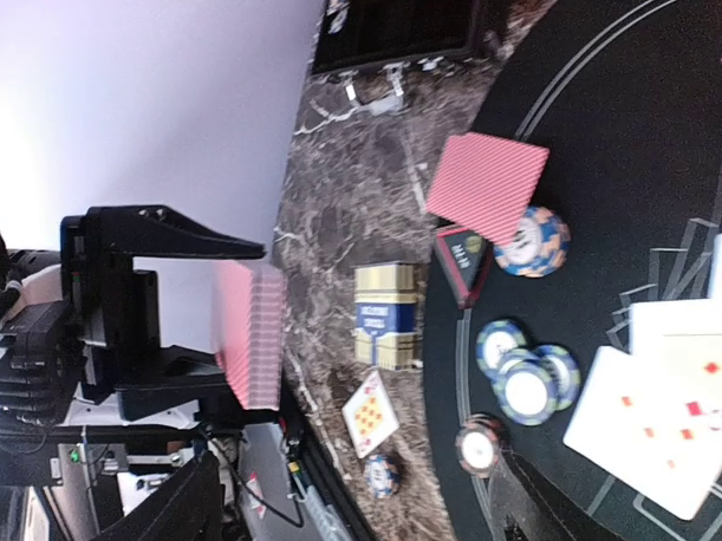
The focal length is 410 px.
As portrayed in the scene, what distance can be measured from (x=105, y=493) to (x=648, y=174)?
123.1 cm

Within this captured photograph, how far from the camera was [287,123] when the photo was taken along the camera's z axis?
651 mm

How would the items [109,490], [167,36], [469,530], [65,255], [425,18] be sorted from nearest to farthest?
[65,255], [469,530], [425,18], [167,36], [109,490]

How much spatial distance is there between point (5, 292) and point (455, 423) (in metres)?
0.289

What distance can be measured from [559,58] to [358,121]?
257mm

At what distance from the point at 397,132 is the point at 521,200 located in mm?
181

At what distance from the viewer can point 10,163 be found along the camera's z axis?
454 mm

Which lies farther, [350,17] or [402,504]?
[350,17]

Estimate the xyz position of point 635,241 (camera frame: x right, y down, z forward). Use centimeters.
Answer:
(14.0, -1.5, 17.4)

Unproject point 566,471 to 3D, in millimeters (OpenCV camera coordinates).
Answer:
(121, 118, 197)

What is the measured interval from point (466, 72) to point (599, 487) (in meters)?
0.300

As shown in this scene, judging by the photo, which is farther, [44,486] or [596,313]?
[44,486]

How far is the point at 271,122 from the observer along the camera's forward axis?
63.9cm

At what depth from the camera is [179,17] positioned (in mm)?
501

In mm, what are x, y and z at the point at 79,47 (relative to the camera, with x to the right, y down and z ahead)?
(-425, -339, 446)

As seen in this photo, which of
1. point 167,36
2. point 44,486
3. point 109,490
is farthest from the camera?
point 109,490

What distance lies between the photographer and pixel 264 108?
0.623m

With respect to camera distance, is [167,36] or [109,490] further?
[109,490]

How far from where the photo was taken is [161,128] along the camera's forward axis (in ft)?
1.834

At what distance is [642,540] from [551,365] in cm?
11.8

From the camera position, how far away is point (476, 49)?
0.238 meters

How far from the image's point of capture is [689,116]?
143 mm

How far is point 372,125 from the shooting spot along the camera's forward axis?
0.405m
